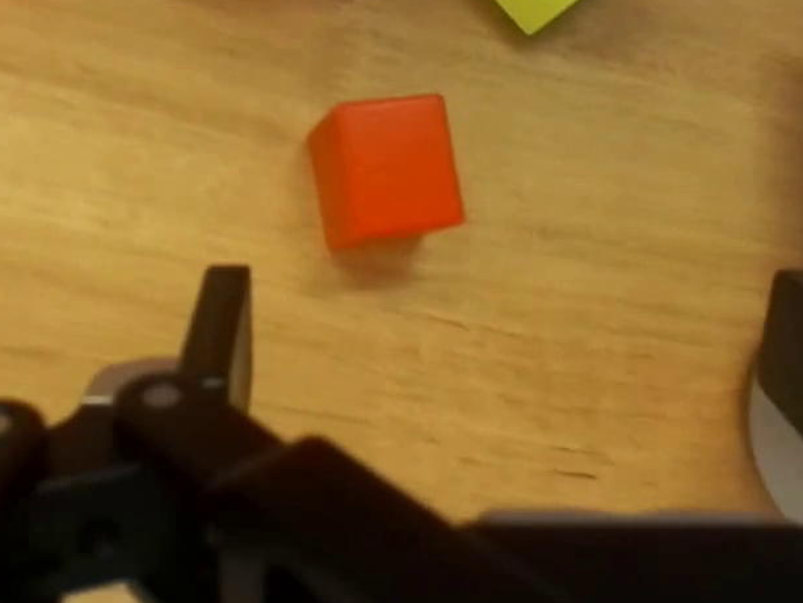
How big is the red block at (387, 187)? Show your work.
Actual size ≈ 3.4 cm
Opposite edges: (371, 100), (397, 241)
Size in the image = √((397 - 371)² + (241 - 100)²) = 143 px
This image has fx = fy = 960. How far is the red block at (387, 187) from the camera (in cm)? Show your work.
Distance from the camera = focal length · actual size / size in the image = 960 · 3.4 / 143 = 22.8 cm
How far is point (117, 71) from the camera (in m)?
0.252
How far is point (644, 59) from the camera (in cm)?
28.4
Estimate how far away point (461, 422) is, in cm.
25.8
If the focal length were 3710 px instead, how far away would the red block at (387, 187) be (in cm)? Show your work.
Distance from the camera = focal length · actual size / size in the image = 3710 · 3.4 / 143 = 88.2 cm
